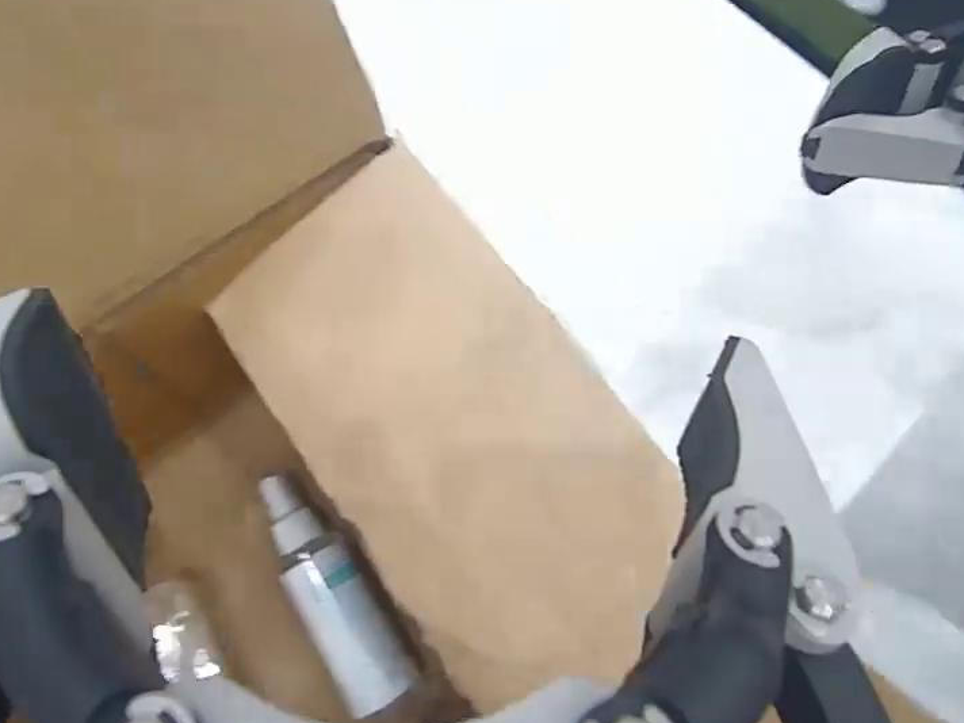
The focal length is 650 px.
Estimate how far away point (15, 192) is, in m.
0.224
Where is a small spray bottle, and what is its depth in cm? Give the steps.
Location: (329, 585)
Opposite edges: (268, 477), (389, 704)
Size in the image = sqrt((389 - 268)^2 + (704 - 477)^2) = 257 px
Actual size: about 12.4 cm
Distance = focal length * actual size / size in the image = 650 * 12.4 / 257 = 31.4 cm
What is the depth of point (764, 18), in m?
0.800
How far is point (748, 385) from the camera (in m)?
0.103
